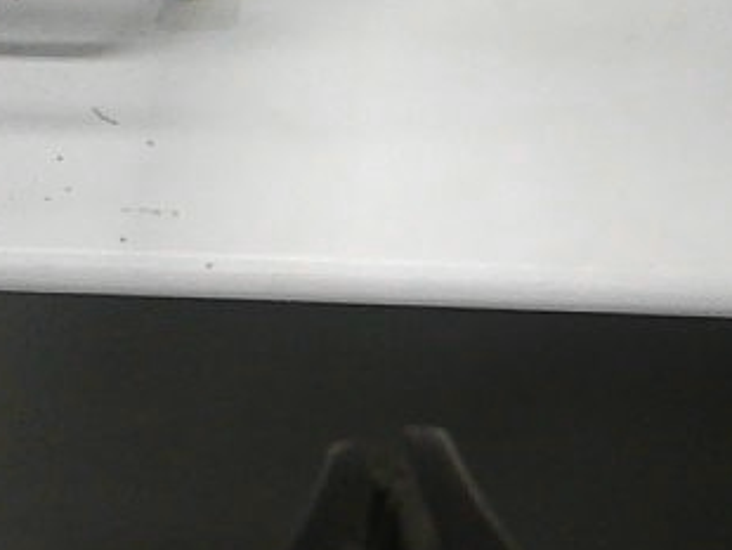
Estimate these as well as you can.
Based on this photo, what's the distance between the spot at x=145, y=411 and the spot at x=175, y=390 (cm)? Number only.
3.6
Camera distance of the spot at x=721, y=452 (cm)? Number only.
104.0
Estimate the camera's range to the spot at x=289, y=454. [cm] Number only.
109.5
Give the depth of the spot at x=145, y=411 relative to the camera. [cm] Number only.
111.4
Can you see whether the spot at x=409, y=244 or the spot at x=570, y=376 is farther from the camera?
spot at x=570, y=376
Say how far the spot at x=256, y=456 is from the spot at x=289, y=454. [cm] Number only.
3.1
